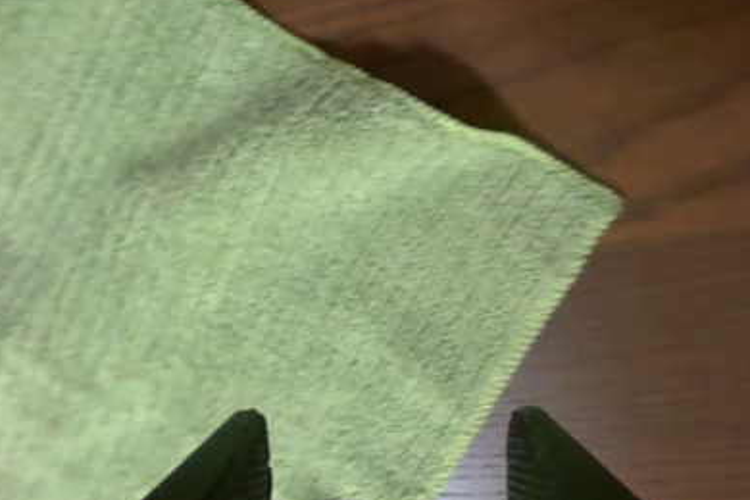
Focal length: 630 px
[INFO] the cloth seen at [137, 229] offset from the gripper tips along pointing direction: 131 mm
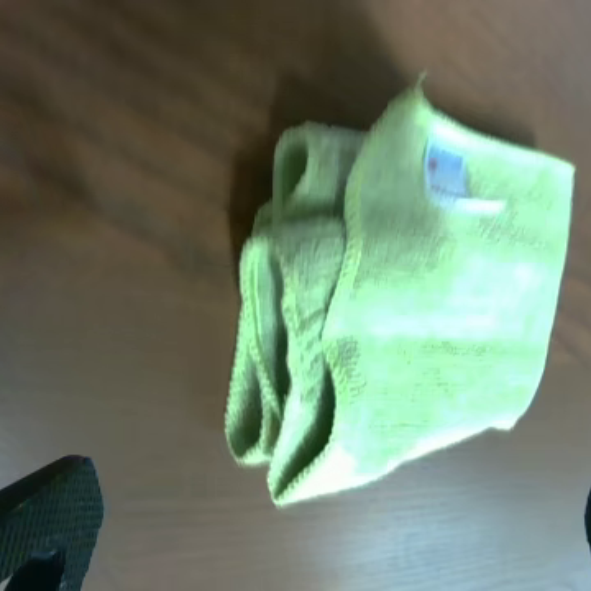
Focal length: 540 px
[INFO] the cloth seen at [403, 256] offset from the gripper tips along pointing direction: 83 mm
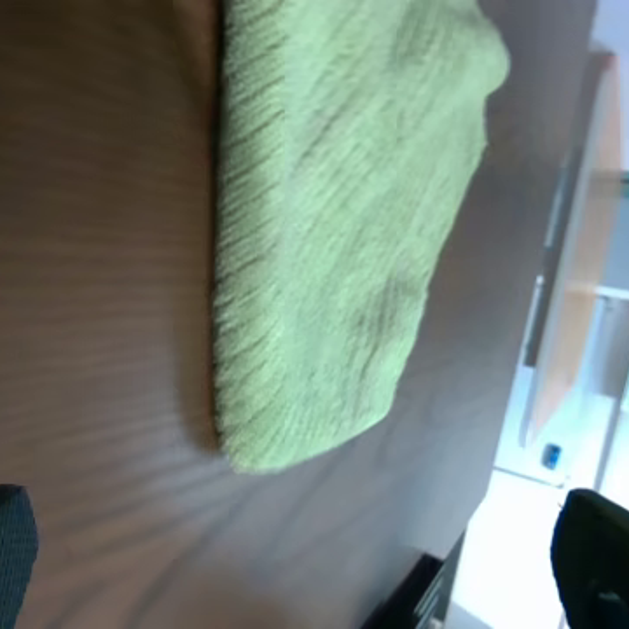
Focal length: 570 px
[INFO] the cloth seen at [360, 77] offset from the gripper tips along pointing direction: 174 mm
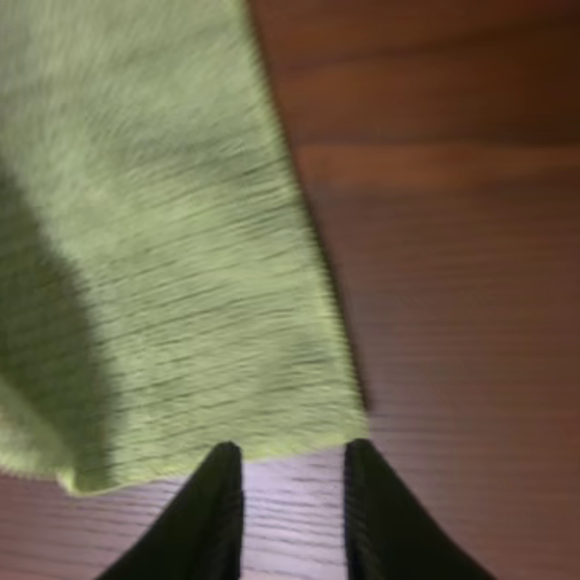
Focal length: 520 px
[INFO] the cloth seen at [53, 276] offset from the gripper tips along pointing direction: 125 mm
